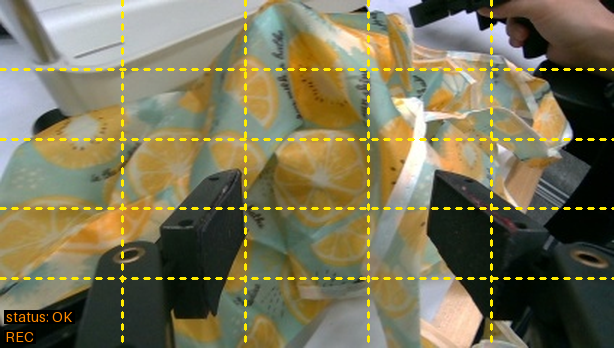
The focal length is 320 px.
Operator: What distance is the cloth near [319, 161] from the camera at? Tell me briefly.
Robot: Its depth is about 0.135 metres.
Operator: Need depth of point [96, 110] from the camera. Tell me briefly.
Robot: Somewhere near 0.182 metres.
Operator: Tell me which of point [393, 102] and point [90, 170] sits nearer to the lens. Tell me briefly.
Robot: Point [393, 102] is closer to the camera.
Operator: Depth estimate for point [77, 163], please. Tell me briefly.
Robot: About 0.169 metres from the camera.
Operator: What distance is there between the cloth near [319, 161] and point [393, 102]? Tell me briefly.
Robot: Roughly 0.039 metres in a straight line.
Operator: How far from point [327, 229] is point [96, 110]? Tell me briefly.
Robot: I get 0.151 metres.
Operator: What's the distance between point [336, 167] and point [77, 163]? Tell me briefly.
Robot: Looks like 0.141 metres.
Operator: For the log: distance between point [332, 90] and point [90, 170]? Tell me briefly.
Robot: Straight line: 0.140 metres.
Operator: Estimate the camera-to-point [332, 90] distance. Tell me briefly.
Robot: Approximately 0.137 metres.
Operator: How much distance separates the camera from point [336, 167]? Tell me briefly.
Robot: Depth: 0.137 metres.
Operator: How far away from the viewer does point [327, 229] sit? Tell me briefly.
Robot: Somewhere near 0.147 metres.
